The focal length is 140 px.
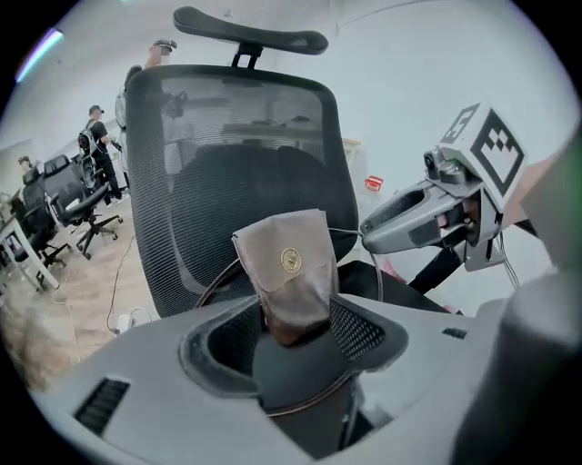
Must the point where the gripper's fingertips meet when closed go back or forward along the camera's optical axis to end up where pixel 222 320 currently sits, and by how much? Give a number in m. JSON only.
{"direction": "back", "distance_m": 0.058}

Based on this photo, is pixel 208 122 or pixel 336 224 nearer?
pixel 208 122

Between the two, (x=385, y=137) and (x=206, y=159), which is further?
(x=385, y=137)

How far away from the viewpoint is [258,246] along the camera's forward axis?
7.11 inches

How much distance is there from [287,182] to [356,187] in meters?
1.048

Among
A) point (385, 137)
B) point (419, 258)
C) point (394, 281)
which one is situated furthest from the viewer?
point (385, 137)

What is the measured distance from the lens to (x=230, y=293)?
0.711 feet

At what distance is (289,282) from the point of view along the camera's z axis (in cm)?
20.0

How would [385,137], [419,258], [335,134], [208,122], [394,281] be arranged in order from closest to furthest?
[208,122] → [394,281] → [335,134] → [419,258] → [385,137]

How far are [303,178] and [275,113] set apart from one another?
6.15 inches

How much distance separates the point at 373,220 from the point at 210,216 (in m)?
0.225

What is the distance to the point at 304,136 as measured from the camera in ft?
0.893

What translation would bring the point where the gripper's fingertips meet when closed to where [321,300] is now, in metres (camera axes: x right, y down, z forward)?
(0.042, 0.069, 0.112)

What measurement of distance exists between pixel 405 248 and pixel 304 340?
0.215 m

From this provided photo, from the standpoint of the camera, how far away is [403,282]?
10.65 inches

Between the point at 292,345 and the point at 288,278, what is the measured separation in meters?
0.124

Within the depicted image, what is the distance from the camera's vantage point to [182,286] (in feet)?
0.539

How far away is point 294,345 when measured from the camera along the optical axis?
0.634 feet

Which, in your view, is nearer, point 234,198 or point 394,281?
point 234,198

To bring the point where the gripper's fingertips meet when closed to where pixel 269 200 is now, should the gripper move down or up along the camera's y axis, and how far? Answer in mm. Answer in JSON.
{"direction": "up", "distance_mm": 106}

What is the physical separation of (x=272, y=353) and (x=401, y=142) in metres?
1.204

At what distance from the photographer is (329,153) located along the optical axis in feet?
0.996

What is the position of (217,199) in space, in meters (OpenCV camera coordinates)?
(-0.113, -0.047, 0.189)

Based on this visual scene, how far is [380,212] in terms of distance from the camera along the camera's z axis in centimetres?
16.1

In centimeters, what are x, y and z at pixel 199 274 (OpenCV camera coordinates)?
(-14.1, 6.8, 18.0)

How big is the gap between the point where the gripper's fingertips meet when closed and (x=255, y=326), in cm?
4.8

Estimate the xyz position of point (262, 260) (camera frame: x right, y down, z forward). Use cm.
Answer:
(-4.0, 4.0, 17.9)
